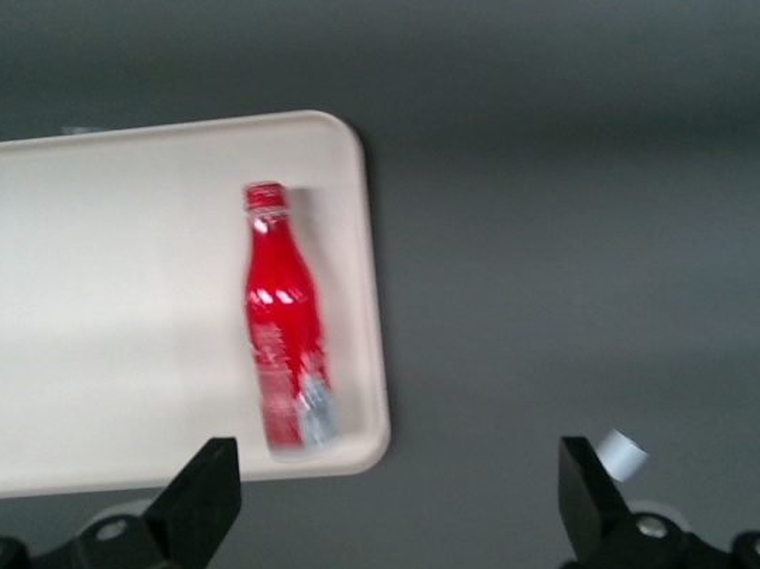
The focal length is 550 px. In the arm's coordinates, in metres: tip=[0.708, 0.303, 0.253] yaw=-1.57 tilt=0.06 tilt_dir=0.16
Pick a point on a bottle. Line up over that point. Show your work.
Bottle: at (281, 301)
Where the gripper would land: (420, 306)
Error right in the picture ≈ -0.094 m
Error up in the picture ≈ 0.012 m
Picture right, in the arm's axes = (cos(yaw), sin(yaw)) = (cos(-1.57), sin(-1.57)) = (0.001, -1.000)
Picture up, in the arm's axes = (-sin(yaw), cos(yaw)) = (1.000, 0.001)
Move = error right · picture right + error up · picture up = -0.094 · (0.001, -1.000) + 0.012 · (1.000, 0.001) = (0.012, 0.094) m
Target = tip + move = (0.708, 0.303) + (0.012, 0.094) = (0.720, 0.397) m
Distance to move = √(0.012² + 0.094²) = 0.095 m
Lined up before the move (within 0.02 m)? 0.095 ≥ 0.02, so no
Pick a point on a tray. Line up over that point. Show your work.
Tray: at (112, 359)
Where the gripper would land: (420, 306)
Error right in the picture ≈ -0.242 m
Error up in the picture ≈ -0.037 m
Picture right, in the arm's axes = (cos(yaw), sin(yaw)) = (cos(-1.57), sin(-1.57)) = (0.001, -1.000)
Picture up, in the arm's axes = (-sin(yaw), cos(yaw)) = (1.000, 0.001)
Move = error right · picture right + error up · picture up = -0.242 · (0.001, -1.000) + (-0.037) · (1.000, 0.001) = (-0.037, 0.242) m
Target = tip + move = (0.708, 0.303) + (-0.037, 0.242) = (0.671, 0.545) m
Distance to move = √((-0.037)² + 0.242²) = 0.245 m
Lined up before the move (within 0.02 m)? 0.245 ≥ 0.02, so no
